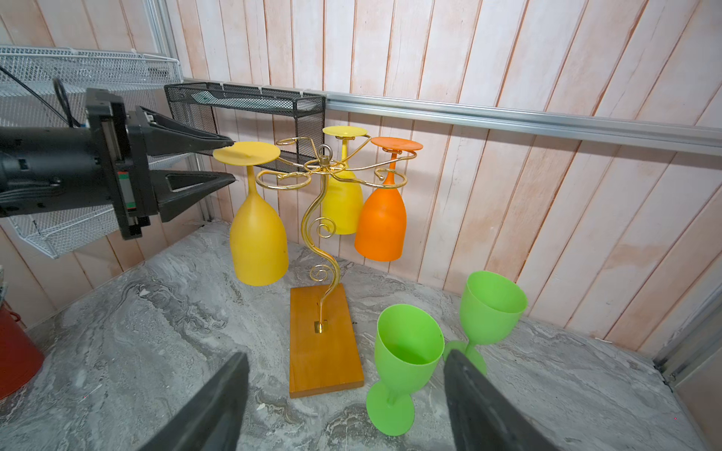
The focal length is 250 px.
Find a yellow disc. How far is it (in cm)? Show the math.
Pixel: (252, 152)
Opposite edges: (213, 153), (279, 153)
Size in the image = 279 − 213 = 66 px
True size ≈ 7.3 cm
Depth = focal length × true size ÷ size in the image = 250 × 7.3 ÷ 66 = 27.7 cm
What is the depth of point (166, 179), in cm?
22.4
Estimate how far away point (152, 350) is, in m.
0.462
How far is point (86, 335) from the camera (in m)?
0.481
